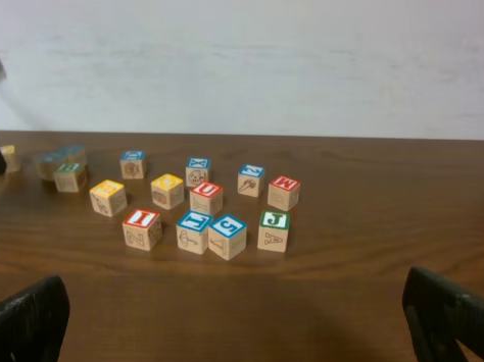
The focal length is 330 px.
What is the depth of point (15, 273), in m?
0.318
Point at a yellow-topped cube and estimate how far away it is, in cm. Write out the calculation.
Location: (166, 187)
Edge pixels: (167, 174), (167, 208)
Apparent span = 208 - 174 = 34 px
Real span ~ 4.2 cm
Depth = focal length * real span / apparent span = 330 * 4.2 / 34 = 40.8 cm
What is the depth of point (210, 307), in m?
0.289
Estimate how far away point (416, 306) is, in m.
0.090
